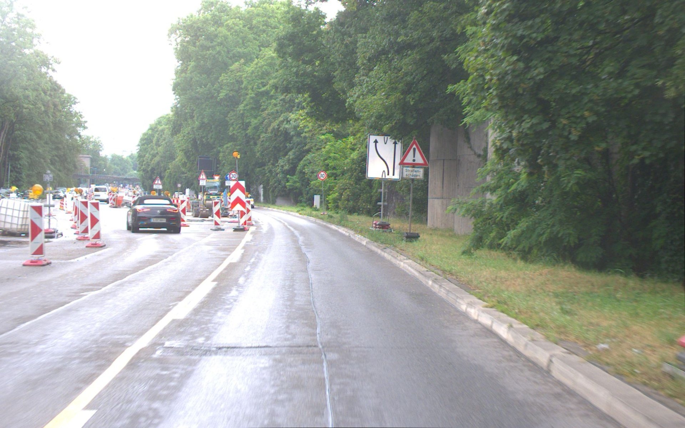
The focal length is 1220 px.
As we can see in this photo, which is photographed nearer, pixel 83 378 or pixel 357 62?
pixel 83 378

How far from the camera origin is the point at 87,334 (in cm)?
1289

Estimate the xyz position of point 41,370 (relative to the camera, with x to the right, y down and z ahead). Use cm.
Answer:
(-251, 134, 1030)

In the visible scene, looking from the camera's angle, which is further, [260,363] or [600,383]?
[260,363]

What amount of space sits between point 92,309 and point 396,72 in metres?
32.5

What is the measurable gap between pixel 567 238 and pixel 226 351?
1290 centimetres

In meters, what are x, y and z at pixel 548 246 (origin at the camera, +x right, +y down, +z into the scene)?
(4.32, 0.75, 25.28)

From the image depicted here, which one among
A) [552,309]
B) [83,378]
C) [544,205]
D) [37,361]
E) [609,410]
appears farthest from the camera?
[544,205]

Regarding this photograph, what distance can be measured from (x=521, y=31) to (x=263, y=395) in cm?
911

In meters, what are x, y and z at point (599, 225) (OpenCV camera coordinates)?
(4.97, 0.31, 23.45)

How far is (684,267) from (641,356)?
1304 centimetres

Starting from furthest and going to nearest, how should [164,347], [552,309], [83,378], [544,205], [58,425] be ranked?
[544,205] → [552,309] → [164,347] → [83,378] → [58,425]

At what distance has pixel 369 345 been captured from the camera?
12115 millimetres

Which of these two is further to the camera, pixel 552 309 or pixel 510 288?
pixel 510 288

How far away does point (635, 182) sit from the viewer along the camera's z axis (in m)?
26.2

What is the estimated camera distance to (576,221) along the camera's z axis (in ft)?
75.5

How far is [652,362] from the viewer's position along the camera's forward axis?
30.3 ft

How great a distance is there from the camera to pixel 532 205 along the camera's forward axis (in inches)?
974

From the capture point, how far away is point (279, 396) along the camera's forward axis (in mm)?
9146

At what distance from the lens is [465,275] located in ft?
65.5

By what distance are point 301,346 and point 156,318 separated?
9.98 ft

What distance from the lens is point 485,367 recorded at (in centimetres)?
1049

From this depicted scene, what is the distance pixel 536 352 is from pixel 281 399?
327cm
